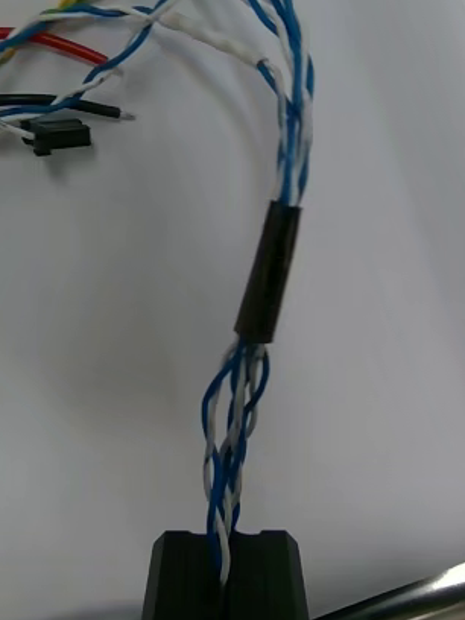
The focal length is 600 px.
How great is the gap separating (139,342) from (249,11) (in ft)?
0.220

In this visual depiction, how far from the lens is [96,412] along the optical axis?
0.422ft

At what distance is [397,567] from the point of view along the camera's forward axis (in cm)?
14.9

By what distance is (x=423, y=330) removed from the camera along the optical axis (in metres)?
0.128

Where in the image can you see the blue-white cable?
(280, 152)

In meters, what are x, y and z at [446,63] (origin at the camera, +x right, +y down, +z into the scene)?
(0.040, -0.046, 0.109)

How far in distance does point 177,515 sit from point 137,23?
10.4cm

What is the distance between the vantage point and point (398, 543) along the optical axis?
146mm

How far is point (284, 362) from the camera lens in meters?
0.128

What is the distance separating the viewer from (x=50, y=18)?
0.328ft

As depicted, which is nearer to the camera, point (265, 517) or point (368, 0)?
point (368, 0)

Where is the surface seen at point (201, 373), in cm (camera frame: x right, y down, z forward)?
(-0.6, 1.3, 12.7)

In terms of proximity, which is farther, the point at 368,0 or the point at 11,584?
the point at 11,584

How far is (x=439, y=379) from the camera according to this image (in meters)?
0.132

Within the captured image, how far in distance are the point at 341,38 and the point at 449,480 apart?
10.0cm

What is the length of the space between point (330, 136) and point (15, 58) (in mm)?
59

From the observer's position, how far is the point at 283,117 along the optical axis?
0.109m
